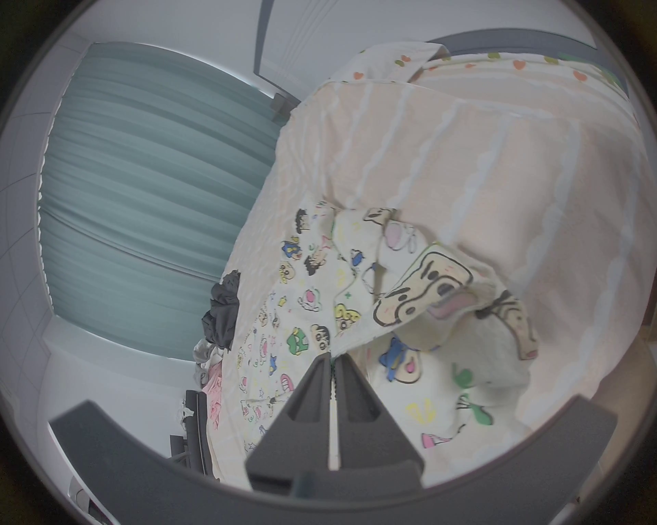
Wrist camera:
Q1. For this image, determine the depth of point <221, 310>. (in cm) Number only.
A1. 63.2

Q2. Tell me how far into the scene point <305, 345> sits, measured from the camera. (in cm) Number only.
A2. 25.0

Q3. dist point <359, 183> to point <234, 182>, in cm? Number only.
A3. 146.1

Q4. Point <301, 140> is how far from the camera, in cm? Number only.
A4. 36.4

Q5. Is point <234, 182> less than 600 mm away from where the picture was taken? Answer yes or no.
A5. No

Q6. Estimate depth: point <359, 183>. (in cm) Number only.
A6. 25.9

